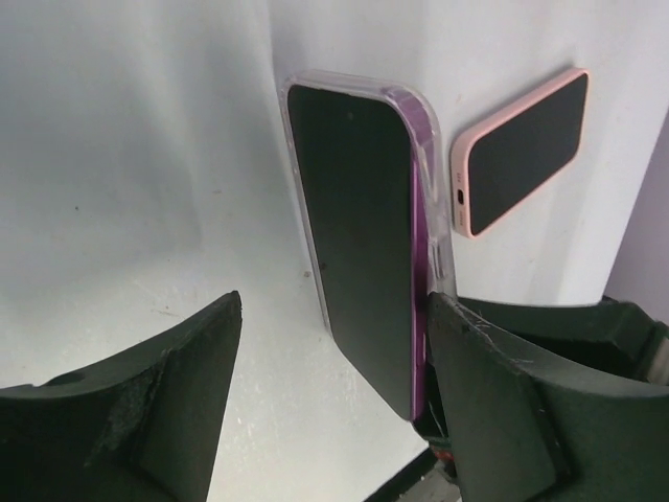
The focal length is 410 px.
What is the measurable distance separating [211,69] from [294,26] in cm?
3.8

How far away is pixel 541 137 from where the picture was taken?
28.8cm

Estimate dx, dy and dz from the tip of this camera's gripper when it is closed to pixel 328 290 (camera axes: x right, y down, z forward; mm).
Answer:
(-3, 0, 58)

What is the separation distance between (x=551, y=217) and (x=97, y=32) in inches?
14.77

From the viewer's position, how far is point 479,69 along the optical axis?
0.769 ft

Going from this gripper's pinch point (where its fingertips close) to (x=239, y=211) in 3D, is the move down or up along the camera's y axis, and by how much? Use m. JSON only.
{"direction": "up", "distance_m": 0.035}

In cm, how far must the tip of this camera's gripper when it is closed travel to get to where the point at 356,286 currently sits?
3.1

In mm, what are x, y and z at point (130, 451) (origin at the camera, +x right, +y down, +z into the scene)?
(-37, 35, 72)

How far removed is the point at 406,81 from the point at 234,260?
12.2 cm

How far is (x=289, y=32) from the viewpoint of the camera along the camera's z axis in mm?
155

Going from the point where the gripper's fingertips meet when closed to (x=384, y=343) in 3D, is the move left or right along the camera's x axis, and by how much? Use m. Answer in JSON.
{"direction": "right", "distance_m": 0.022}

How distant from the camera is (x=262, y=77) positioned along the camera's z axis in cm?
15.5

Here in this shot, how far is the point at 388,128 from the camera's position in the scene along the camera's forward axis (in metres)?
0.118

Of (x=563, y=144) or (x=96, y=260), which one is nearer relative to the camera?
(x=96, y=260)

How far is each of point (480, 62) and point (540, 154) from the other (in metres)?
0.099

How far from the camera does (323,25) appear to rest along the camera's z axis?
0.163 meters

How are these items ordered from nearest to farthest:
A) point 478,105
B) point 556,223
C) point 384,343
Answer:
1. point 384,343
2. point 478,105
3. point 556,223

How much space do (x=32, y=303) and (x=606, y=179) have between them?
0.499 metres

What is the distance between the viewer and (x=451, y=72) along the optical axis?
0.221 m

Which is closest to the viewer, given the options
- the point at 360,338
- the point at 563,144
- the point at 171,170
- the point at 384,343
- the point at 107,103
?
the point at 107,103

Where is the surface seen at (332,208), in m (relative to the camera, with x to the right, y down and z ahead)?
(-0.002, -0.018, 0.166)

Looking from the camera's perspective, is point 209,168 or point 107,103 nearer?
point 107,103

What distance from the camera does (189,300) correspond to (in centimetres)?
17.2

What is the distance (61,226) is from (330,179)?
0.305 feet

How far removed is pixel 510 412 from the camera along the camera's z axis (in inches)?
3.03

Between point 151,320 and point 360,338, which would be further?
point 360,338

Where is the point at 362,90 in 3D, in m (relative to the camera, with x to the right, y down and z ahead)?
(0.007, -0.049, 0.121)
